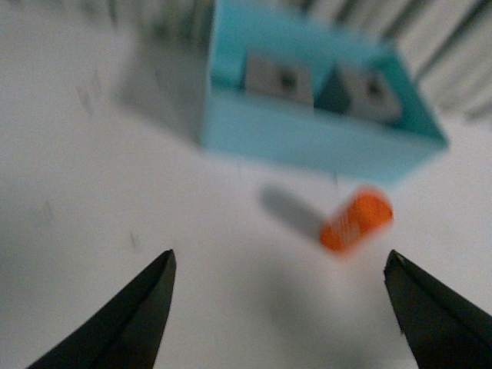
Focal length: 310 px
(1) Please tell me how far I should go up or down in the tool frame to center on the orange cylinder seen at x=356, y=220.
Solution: 12.2 centimetres down
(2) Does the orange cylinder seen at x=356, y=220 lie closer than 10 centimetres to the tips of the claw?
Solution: Nope
